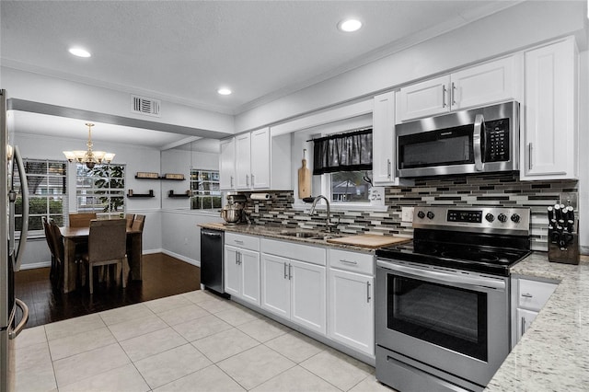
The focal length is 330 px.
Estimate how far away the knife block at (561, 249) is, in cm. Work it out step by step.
Endpoints: (575, 224), (575, 265)
Physical size ≈ 22.3 cm
Size in the image = 265 − 224 = 41 px
Distance from the camera = focal length × physical size / size in the image = 330 × 22.3 / 41 = 179.5 cm
